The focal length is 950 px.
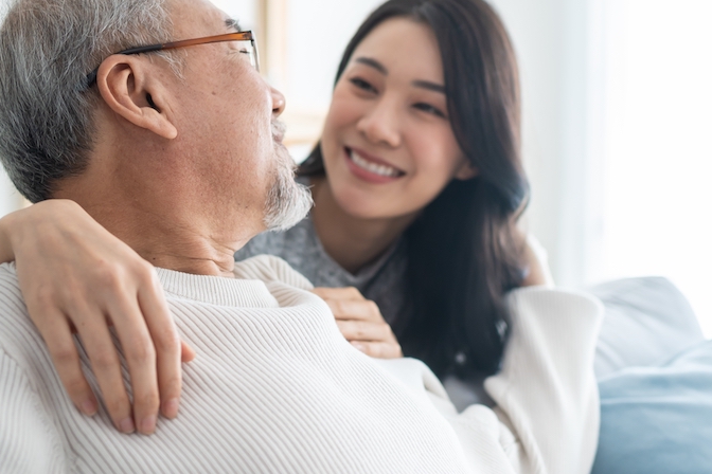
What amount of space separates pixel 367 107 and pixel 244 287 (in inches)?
31.9

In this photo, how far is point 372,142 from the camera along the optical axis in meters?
1.65

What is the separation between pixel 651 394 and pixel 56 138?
2.88 feet

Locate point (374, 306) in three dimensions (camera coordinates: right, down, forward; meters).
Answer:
(0.02, 0.09, 1.20)

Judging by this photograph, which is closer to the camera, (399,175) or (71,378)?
(71,378)

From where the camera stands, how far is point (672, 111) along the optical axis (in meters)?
3.35

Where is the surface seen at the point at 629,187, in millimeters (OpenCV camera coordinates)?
(1017, -183, 3451)

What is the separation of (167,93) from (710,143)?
271cm

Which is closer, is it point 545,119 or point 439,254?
point 439,254

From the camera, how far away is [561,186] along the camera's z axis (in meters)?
3.66

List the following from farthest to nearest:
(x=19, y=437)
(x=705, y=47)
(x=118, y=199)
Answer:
1. (x=705, y=47)
2. (x=118, y=199)
3. (x=19, y=437)

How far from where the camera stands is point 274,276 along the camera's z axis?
45.6 inches

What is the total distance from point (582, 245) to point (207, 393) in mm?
2959

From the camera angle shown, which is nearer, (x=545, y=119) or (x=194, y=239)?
(x=194, y=239)

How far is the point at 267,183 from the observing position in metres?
1.02

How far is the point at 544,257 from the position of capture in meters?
1.84

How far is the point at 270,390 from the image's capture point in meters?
0.79

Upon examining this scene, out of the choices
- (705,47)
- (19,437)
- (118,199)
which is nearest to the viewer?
(19,437)

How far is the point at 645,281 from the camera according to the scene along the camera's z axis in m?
1.77

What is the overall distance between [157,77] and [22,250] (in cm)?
27

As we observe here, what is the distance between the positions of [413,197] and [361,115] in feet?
0.58

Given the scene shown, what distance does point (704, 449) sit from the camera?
1226mm

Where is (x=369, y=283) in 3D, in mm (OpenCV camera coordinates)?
(25, 85, 1742)
